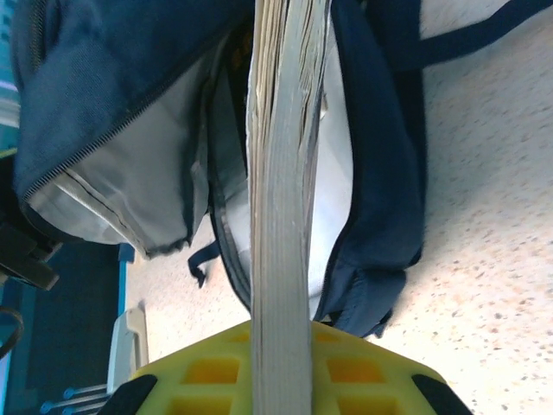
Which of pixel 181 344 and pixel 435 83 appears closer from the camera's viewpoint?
pixel 435 83

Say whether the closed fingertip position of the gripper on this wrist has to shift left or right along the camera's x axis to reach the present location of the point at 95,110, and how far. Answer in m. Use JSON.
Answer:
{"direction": "left", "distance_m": 0.104}

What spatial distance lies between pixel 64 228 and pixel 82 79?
110mm

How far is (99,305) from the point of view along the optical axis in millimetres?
810

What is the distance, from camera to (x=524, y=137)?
22.6 cm

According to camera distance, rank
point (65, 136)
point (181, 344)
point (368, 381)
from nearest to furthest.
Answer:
point (368, 381), point (65, 136), point (181, 344)

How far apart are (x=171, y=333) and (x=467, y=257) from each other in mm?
505

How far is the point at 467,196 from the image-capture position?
9.81 inches

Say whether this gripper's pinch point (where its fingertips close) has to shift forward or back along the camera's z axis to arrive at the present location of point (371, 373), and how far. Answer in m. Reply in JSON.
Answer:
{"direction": "back", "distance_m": 0.029}

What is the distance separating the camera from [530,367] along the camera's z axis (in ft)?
0.691

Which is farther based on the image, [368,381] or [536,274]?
[536,274]

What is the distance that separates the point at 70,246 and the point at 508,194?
2.907 feet

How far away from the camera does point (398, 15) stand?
0.970ft

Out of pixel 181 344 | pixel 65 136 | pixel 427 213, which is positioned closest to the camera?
pixel 65 136

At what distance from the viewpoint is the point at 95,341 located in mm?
782

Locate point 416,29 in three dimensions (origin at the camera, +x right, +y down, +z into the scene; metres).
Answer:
(0.120, -0.154, 0.291)

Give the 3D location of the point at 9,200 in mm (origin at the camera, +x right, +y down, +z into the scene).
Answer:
(-172, -4, 214)

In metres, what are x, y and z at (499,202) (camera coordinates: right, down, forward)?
(0.154, -0.003, 0.233)

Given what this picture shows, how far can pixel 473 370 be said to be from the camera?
0.234 meters

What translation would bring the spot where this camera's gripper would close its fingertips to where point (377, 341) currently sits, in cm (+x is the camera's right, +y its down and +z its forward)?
(8.5, 8.0, 19.7)

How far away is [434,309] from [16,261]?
0.294 meters

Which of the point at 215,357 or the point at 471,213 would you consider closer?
the point at 215,357

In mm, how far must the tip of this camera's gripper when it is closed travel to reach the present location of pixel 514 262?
203

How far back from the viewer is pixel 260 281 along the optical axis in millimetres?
61

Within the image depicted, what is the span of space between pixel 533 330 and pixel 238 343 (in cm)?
22.3

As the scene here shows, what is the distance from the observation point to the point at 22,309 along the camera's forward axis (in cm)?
71.4

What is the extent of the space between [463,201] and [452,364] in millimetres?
120
